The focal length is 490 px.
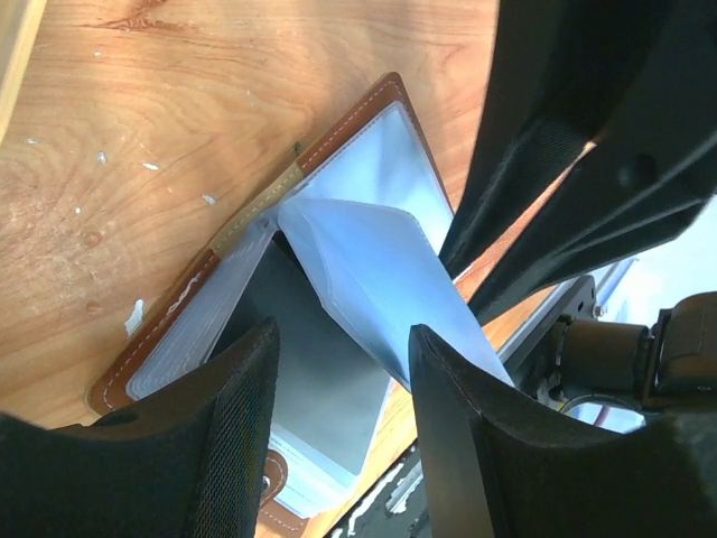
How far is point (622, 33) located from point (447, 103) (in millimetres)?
156

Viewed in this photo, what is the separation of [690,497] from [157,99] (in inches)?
6.03

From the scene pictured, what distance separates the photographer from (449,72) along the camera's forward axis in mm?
266

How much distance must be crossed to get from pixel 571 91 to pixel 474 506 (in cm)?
10.5

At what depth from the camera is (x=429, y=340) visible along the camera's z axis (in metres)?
0.128

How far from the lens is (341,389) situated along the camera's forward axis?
17.9 centimetres

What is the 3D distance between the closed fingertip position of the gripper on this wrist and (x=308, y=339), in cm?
2.4

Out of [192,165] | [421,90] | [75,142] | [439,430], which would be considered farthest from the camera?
[421,90]

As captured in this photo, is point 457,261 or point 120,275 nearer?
point 120,275

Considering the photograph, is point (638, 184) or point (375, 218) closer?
point (638, 184)

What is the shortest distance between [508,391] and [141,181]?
115 mm

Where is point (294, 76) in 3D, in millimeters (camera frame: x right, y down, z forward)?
(-25, -73, 183)

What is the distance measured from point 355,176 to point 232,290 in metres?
0.062

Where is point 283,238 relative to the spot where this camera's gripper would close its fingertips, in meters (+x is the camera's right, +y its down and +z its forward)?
(-0.021, -0.030, 0.011)

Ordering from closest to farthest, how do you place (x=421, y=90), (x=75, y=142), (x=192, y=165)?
(x=75, y=142)
(x=192, y=165)
(x=421, y=90)

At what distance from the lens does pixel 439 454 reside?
0.099 metres

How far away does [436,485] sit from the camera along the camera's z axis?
0.103 metres

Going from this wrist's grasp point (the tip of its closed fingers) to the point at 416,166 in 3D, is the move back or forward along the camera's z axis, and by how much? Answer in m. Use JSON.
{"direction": "forward", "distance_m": 0.043}

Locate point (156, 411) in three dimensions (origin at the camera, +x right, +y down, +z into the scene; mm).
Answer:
(-34, 24, 80)

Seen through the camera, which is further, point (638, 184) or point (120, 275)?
point (120, 275)

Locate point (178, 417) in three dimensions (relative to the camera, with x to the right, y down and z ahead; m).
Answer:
(-0.029, 0.024, 0.077)

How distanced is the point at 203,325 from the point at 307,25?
0.404 ft

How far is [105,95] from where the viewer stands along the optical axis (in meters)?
0.132

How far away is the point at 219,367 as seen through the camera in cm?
10.5

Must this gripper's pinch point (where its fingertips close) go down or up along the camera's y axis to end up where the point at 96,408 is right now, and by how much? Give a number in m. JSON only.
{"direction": "down", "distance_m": 0.018}

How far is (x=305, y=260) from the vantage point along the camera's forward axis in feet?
0.473

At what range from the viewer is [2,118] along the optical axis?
0.078 meters
